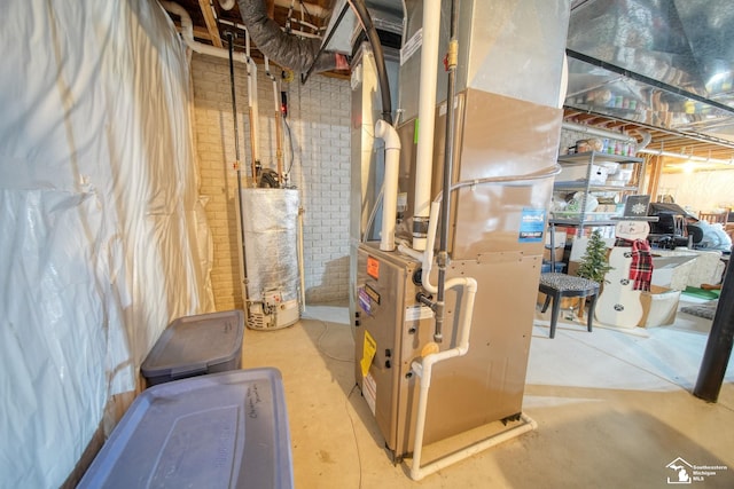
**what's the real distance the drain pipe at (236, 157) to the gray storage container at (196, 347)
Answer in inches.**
My estimate is 62.6 in.

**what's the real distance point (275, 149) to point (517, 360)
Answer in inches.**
My estimate is 96.3 in.

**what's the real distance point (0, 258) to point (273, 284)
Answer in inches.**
My estimate is 63.5 in.

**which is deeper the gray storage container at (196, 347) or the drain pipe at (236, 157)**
The drain pipe, I'd say.

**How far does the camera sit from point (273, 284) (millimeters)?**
Around 2470 mm.

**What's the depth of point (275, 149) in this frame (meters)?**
About 2.720 m.

